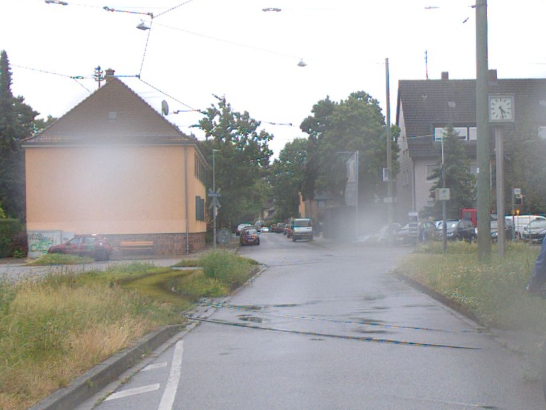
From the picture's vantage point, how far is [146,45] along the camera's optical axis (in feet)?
22.2

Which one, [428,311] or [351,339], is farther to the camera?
[428,311]

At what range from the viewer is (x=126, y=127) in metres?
66.2

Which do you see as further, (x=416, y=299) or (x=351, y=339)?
(x=416, y=299)

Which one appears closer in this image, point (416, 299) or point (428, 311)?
point (428, 311)

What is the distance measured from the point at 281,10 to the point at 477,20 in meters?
4.96

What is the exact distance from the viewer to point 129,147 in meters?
65.3

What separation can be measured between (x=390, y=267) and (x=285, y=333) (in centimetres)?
1818

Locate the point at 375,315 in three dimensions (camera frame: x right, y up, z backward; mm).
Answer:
(1709, -1736, -16888)

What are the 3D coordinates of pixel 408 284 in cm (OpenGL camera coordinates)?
(355, -197, -2667)

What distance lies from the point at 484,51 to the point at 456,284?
20.7ft

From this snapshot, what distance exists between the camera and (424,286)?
24110 mm

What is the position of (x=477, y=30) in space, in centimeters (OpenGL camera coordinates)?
(480, 389, -2382)

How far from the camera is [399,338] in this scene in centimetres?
1328

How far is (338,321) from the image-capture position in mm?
15453

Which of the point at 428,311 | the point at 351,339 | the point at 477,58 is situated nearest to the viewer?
the point at 351,339

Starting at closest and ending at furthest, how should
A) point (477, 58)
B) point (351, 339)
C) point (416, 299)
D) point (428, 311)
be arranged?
point (351, 339) → point (428, 311) → point (416, 299) → point (477, 58)

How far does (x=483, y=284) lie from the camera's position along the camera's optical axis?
18.4m

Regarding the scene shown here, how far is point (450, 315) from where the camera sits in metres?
16.4

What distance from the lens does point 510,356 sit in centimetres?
1075

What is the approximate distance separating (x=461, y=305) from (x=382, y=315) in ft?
5.24

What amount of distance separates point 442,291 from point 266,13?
6.71 meters

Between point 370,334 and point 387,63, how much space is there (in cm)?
5507
